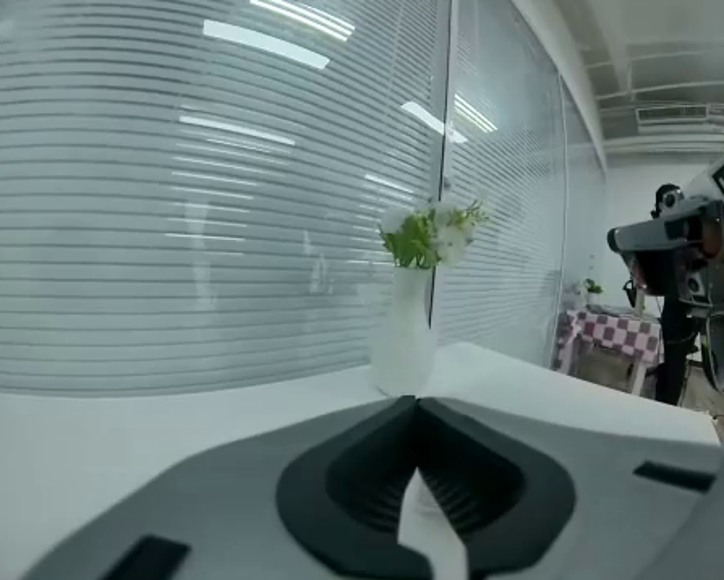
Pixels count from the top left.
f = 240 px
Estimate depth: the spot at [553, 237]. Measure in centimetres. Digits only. 102.4
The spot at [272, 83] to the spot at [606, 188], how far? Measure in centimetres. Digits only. 408.5
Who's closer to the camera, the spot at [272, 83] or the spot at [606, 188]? spot at [272, 83]
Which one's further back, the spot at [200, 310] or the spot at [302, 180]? spot at [302, 180]
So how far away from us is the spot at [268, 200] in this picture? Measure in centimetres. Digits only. 38.2
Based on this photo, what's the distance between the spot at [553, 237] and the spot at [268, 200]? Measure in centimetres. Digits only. 132.5
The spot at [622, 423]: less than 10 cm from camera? No.
